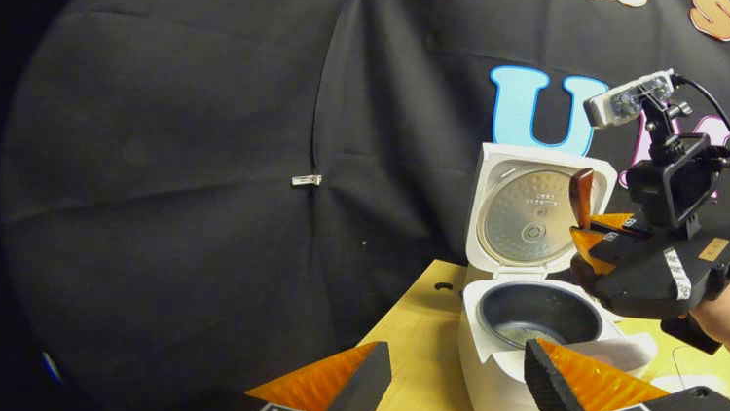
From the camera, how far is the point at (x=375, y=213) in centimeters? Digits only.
95.9

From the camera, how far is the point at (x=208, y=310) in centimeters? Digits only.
71.1

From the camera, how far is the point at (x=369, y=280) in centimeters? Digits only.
104.3

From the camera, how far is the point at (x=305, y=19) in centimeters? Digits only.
73.4

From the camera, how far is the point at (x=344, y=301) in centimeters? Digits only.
105.1

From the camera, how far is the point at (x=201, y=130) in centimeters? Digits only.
62.9

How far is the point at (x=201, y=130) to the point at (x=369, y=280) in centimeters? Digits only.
74.3

